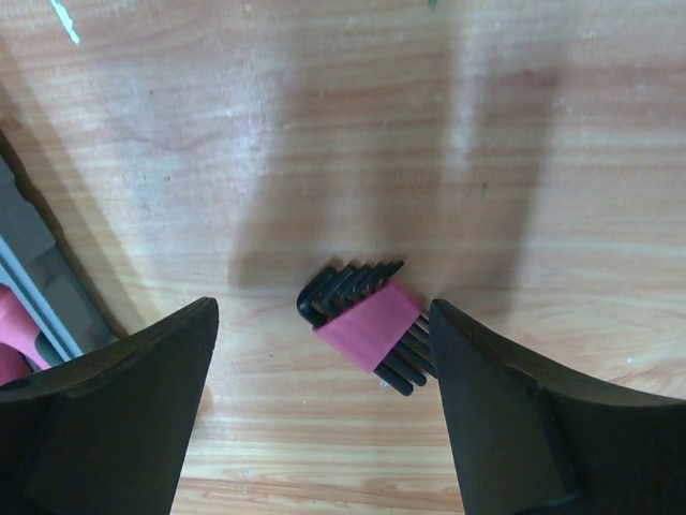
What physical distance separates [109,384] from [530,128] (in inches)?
4.76

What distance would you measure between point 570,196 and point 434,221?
4.1 cm

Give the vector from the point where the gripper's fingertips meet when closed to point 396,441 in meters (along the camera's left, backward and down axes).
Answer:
(-0.032, -0.040, 0.065)

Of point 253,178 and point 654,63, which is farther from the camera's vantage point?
point 253,178

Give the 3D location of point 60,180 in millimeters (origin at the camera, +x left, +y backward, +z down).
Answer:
(100, -148, -27)

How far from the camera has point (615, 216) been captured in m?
0.125

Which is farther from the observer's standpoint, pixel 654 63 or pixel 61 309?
pixel 61 309

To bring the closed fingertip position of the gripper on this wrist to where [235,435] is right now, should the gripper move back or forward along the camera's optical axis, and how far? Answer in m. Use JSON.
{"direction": "forward", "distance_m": 0.055}

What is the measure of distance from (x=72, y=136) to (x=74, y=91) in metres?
0.015

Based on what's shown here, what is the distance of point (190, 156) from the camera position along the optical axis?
0.136 m

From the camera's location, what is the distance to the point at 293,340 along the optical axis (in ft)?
0.552

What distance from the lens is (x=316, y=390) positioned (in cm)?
18.0

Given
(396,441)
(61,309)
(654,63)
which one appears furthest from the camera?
(396,441)

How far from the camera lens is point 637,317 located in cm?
14.0

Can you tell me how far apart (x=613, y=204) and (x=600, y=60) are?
1.64 inches

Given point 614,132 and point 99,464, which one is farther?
point 614,132

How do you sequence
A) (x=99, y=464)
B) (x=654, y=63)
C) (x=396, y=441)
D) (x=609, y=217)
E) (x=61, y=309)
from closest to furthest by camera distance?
1. (x=99, y=464)
2. (x=654, y=63)
3. (x=609, y=217)
4. (x=61, y=309)
5. (x=396, y=441)

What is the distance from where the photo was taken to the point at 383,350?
154mm

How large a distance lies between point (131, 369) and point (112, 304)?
101mm

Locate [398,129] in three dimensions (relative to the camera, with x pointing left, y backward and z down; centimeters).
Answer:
(-1.7, -12.3, -3.7)

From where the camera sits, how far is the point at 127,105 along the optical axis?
0.131 metres

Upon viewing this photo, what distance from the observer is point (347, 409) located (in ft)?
0.601

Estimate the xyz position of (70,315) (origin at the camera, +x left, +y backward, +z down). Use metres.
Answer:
(0.101, -0.155, 0.023)

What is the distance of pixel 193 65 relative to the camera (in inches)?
4.81

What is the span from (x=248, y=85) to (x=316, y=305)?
0.077 meters

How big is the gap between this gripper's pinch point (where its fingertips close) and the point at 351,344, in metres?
0.018

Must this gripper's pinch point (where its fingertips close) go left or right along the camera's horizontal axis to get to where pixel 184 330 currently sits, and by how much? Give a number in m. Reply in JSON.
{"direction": "left", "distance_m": 0.037}
